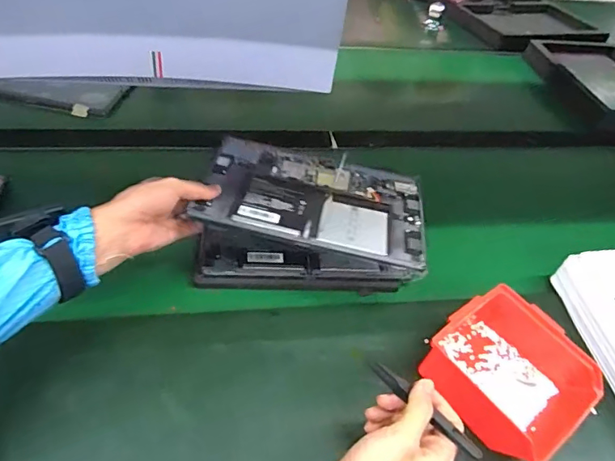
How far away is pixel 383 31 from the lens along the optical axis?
46.39 inches

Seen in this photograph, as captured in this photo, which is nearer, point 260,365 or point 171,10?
point 260,365

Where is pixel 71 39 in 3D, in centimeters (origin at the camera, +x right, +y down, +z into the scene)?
(-29.3, -23.8, 57.8)

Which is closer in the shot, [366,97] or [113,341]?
[113,341]

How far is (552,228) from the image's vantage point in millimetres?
705

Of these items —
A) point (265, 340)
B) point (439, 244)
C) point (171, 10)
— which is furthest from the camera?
point (439, 244)

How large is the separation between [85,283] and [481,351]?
41.4 cm

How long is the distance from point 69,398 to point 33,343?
71 mm

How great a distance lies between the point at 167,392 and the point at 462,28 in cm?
108.3

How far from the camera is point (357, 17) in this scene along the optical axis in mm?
1201

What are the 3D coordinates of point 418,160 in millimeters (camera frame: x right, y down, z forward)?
(179, -114, 790)

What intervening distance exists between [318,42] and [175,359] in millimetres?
446

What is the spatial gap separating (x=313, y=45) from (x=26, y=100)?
496mm

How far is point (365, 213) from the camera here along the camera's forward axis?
1.823ft

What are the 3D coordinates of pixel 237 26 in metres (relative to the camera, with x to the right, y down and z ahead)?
(-0.089, -0.261, 0.603)

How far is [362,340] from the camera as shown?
52.8 centimetres

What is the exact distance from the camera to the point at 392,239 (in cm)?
52.9

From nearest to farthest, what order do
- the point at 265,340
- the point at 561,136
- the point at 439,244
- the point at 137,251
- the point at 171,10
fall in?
the point at 137,251 → the point at 265,340 → the point at 171,10 → the point at 439,244 → the point at 561,136

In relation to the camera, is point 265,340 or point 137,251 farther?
point 265,340

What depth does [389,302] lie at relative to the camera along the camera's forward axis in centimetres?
57.2

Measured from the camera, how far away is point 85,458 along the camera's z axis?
42.0 centimetres

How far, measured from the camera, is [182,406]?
0.45m

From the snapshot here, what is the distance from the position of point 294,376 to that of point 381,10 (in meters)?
1.15
